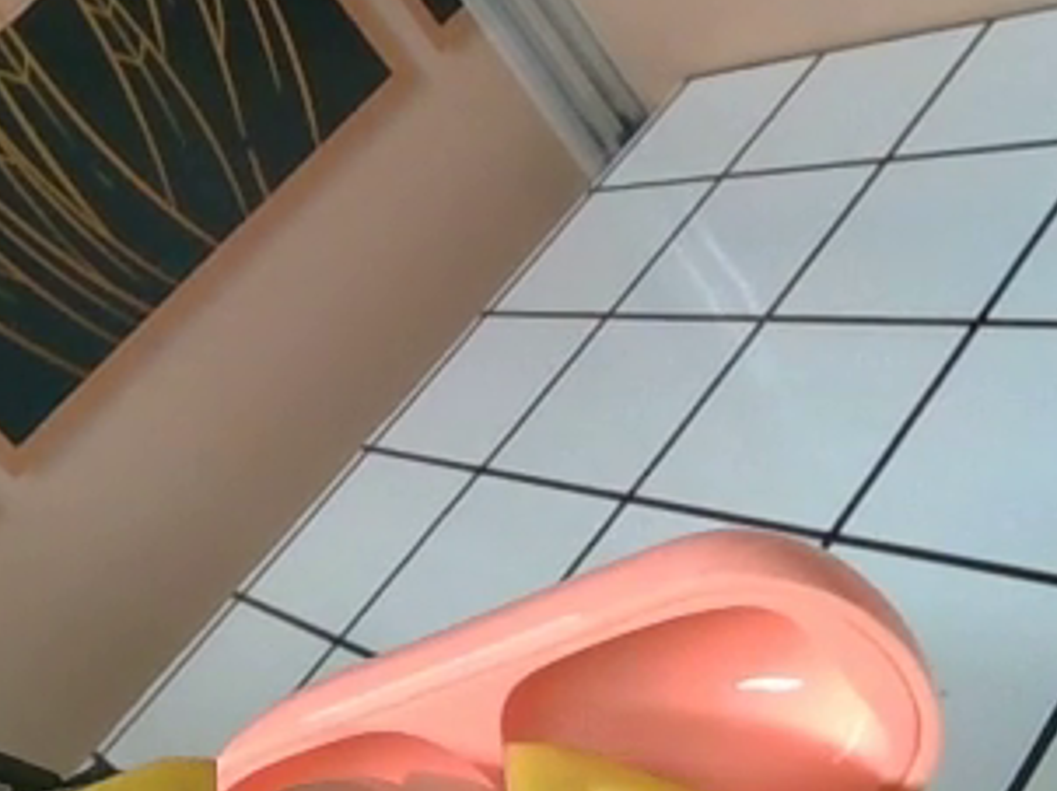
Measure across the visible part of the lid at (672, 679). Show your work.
Real size ≈ 4.0 cm
Opposite edges: (338, 678), (929, 681)
Apparent size = sqrt((929 - 338)^2 + (681 - 678)^2) = 591 px
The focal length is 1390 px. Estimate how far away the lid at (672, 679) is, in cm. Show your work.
Depth = focal length * real size / apparent size = 1390 * 4.0 / 591 = 9.4 cm
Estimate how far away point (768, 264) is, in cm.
59.9
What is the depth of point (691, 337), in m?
0.596
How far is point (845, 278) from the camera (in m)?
0.555
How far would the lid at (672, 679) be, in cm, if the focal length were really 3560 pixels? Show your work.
Depth = focal length * real size / apparent size = 3560 * 4.0 / 591 = 24.1 cm
